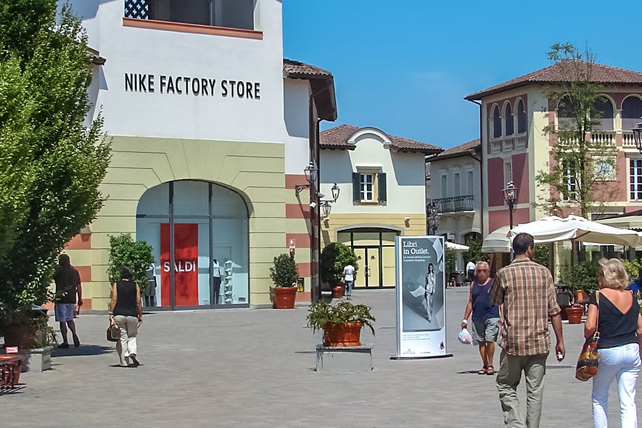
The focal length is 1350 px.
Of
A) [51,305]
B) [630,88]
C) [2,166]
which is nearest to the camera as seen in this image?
[2,166]

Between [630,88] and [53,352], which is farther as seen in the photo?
[630,88]

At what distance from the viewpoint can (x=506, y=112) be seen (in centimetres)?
7265

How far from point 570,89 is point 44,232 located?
36077 mm

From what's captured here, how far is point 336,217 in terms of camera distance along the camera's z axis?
7099 centimetres

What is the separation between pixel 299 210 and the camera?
43437mm

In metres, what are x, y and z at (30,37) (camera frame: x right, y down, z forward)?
(-4.83, -2.93, 22.40)

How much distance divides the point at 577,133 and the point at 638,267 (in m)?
25.1

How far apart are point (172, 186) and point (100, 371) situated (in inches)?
809

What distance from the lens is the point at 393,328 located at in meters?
32.7

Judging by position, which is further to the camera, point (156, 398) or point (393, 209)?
point (393, 209)

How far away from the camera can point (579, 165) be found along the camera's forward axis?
2200 inches

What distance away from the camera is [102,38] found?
38649 millimetres

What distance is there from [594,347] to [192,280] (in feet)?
103

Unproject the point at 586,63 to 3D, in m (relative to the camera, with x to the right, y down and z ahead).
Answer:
(11.60, -6.58, 58.83)

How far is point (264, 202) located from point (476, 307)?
2349 centimetres

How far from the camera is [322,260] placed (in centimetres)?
5573

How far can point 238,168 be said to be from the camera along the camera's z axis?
41374 mm

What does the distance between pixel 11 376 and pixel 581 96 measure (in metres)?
39.7

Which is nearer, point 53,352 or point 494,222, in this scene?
point 53,352

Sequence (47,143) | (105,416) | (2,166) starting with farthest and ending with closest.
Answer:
(47,143) > (2,166) > (105,416)

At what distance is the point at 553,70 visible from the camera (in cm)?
7068

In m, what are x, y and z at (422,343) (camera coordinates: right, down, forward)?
(1.62, 2.06, 21.59)
